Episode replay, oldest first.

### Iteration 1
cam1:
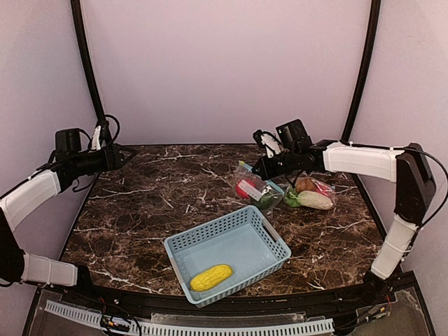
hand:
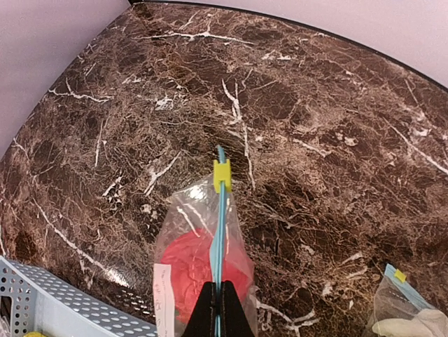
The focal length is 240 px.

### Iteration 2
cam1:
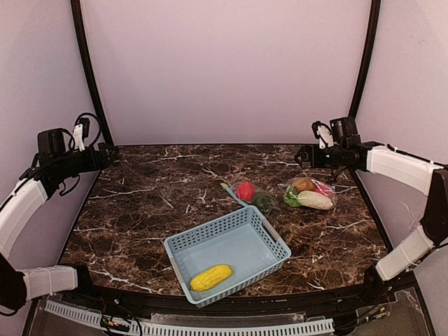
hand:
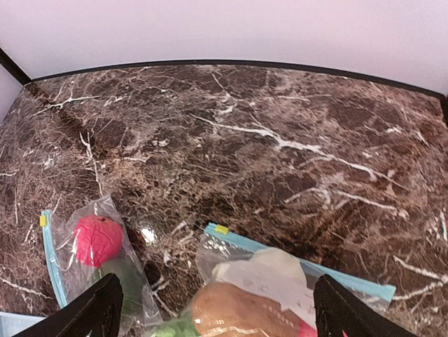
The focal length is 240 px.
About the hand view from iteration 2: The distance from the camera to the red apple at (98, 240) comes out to 24.8 centimeters.
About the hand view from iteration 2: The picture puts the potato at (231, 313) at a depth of 14.8 centimeters.
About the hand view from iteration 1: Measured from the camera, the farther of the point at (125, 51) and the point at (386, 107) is the point at (125, 51).
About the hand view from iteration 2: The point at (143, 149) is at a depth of 35.3 centimeters.
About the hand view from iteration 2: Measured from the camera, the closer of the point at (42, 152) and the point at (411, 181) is the point at (411, 181).
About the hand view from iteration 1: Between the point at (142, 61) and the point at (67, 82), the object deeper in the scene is the point at (67, 82).
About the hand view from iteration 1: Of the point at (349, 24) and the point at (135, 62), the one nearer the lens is the point at (349, 24).
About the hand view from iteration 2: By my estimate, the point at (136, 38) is 41.5 centimeters from the camera.
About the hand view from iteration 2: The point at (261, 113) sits 33.6 centimeters from the camera.
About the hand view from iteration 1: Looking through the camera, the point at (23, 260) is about 31.4 centimeters away.
